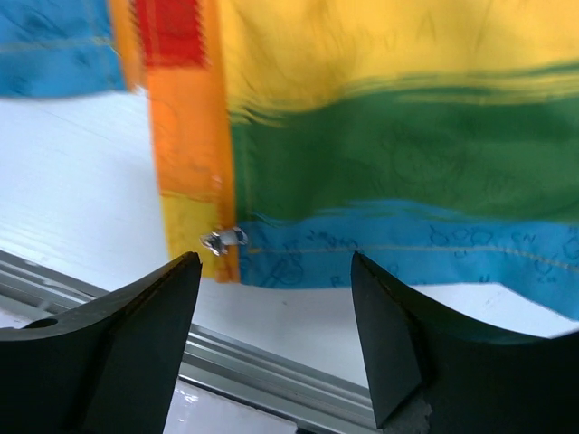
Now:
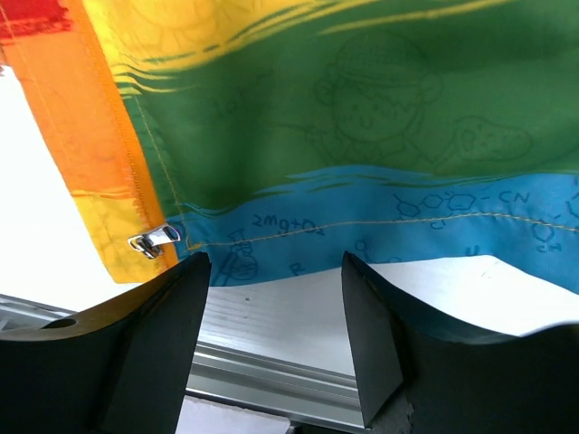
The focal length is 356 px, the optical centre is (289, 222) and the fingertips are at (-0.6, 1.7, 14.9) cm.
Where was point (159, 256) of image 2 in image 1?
[223, 255]
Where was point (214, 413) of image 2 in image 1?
[229, 411]
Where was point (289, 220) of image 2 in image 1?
[337, 238]
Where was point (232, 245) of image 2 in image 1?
[285, 253]
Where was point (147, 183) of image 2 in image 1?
[230, 192]
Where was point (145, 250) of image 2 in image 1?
[213, 248]
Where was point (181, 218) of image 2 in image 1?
[248, 225]
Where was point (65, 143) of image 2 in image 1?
[170, 152]
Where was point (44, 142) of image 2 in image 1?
[153, 149]
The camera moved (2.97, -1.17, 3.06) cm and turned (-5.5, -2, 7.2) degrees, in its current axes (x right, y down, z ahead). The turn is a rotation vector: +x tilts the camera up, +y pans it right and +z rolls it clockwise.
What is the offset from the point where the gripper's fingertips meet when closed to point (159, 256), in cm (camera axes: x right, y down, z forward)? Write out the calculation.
Same point in image 1: (223, 255)
Lens distortion: small
Corrected for the turn = (223, 255) rotated by (5.5, 2, -7.2) degrees = (239, 228)
Disparity in x = 239 - 159 = 80 px
Pixels from centre = 239 - 289 = -50 px
Depth = (focal length · move right - pixels from centre · move ahead) / disparity = (356 · 2.97 - (-50) · 3.06) / 80 = (1057.32 - (-153)) / 80 = 1210.32 / 80 = 15.1 cm
Right of the camera = (x - centre x) · depth / focal length = (159 - 289) · 15.1 / 356 = -5.5 cm
Down from the camera = (y - centre y) · depth / focal length = (256 - 222) · 15.1 / 356 = 1.4 cm
From the fingertips = (right, down, depth) - fingertips = (-5.5, 1.4, 15.1) - (-0.6, 1.7, 14.9) = (-4.9, -0.3, 0.2) cm
Between the fingers? maybe
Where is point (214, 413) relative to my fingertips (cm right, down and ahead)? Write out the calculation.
Same point in image 1: (229, 411)
Lens distortion: small
Corrected for the turn = (229, 411) rotated by (5.5, 2, -7.2) degrees = (265, 373)
Disparity in x = 265 - 214 = 51 px
Pixels from centre = 265 - 289 = -24 px
Depth = (focal length · move right - pixels from centre · move ahead) / disparity = (356 · 2.97 - (-24) · 3.06) / 51 = (1057.32 - (-73.44)) / 51 = 1130.76 / 51 = 22.2 cm
Right of the camera ≈ -4.7 cm
Down from the camera ≈ 12.1 cm
From the fingertips = (right, down, depth) - fingertips = (-4.7, 12.1, 22.2) - (-0.6, 1.7, 14.9) = (-4.1, 10.4, 7.3) cm
Between the fingers? no
